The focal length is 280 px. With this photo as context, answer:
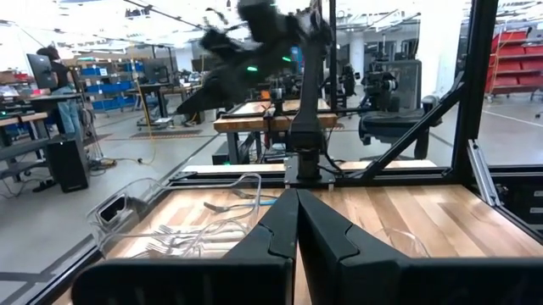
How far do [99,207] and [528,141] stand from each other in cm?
436.3

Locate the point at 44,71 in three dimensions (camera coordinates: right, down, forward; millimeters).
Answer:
(-2942, -1070, 3495)

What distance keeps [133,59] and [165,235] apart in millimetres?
5537

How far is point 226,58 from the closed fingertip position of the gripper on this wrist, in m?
0.359

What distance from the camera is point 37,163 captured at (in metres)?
3.349

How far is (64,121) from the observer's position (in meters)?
3.600

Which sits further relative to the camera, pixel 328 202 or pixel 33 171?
pixel 33 171

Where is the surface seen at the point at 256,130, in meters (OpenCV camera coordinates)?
(-0.107, -0.159, 1.777)

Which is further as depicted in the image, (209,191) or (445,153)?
(445,153)

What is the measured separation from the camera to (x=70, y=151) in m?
2.988

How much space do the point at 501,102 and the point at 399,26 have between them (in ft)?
8.604

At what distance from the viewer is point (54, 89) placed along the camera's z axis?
3.657m

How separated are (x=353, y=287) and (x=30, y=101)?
176.37 inches

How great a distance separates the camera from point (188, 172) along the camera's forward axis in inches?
32.16

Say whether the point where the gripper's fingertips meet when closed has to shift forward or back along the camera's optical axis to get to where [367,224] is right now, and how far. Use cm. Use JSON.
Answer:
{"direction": "forward", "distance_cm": 41.5}

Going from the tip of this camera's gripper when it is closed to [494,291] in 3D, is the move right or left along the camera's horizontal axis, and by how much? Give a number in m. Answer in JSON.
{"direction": "right", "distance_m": 0.019}

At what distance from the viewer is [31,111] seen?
333.5 centimetres

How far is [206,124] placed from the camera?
563.3cm

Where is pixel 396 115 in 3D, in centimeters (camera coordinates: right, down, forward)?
(121.9, -38.6, 270.5)

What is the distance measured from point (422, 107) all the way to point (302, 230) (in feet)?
10.933

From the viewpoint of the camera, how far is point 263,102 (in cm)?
242.0

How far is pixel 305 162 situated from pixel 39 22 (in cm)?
582.8

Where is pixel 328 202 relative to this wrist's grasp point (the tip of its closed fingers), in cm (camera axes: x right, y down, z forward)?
(11.5, 8.8, 50.9)

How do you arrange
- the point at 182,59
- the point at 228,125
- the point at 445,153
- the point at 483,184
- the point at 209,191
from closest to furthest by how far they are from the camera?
the point at 483,184
the point at 209,191
the point at 228,125
the point at 445,153
the point at 182,59

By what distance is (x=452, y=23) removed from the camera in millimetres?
4150

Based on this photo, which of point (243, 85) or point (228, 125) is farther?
point (228, 125)

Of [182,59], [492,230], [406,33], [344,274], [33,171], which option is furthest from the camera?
[182,59]
